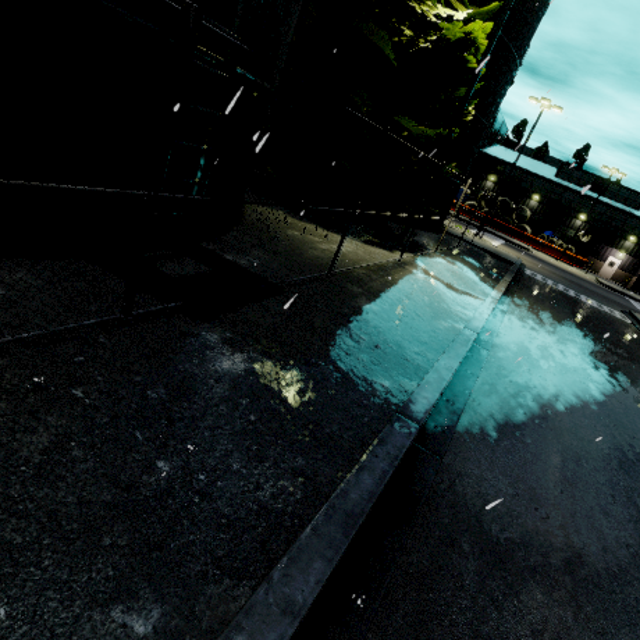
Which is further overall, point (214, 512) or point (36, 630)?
point (214, 512)

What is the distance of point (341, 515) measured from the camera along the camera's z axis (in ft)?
11.2

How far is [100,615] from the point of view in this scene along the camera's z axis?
8.85ft

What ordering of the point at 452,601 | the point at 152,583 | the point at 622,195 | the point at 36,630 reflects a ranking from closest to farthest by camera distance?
the point at 36,630
the point at 152,583
the point at 452,601
the point at 622,195

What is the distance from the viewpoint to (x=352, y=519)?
3.42 meters

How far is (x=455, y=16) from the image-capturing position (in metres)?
14.3

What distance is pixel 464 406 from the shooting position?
21.3 ft

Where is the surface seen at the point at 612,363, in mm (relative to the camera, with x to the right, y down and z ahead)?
(9072, 1385, 13175)

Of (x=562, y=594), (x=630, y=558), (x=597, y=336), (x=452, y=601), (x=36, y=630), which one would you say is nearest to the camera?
(x=36, y=630)

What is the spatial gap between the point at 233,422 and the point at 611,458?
6237mm

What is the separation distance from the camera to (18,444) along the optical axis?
11.1ft

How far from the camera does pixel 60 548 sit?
288 centimetres

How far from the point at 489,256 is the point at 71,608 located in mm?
26460

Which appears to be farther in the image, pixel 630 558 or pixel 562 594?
pixel 630 558

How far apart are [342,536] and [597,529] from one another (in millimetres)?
3682

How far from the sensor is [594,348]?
14.2m

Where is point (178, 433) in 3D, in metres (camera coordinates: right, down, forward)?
(-1.31, 1.08, 4.21)

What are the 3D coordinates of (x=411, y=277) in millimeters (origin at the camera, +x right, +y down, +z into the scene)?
(2682, -1193, 12894)

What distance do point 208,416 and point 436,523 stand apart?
249 centimetres

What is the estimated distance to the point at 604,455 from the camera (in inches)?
272

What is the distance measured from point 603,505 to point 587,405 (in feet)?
12.7

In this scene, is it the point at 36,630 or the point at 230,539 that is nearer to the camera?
the point at 36,630

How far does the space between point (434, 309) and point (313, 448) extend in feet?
25.1
